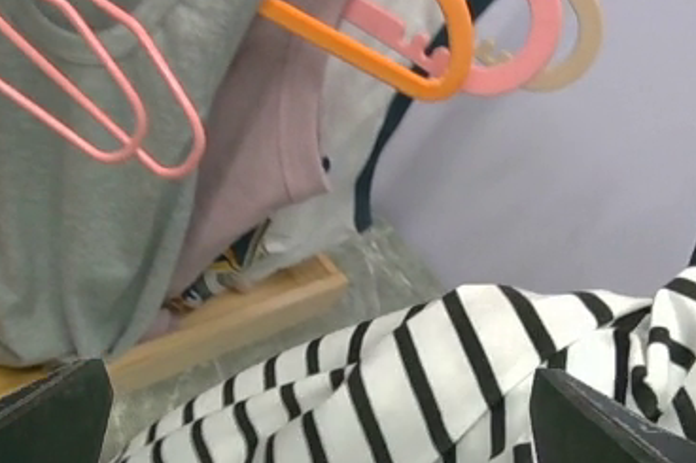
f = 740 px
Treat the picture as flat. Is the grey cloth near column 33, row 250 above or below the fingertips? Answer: Above
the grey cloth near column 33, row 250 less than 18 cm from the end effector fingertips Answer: No
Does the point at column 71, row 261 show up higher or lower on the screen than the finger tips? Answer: Higher
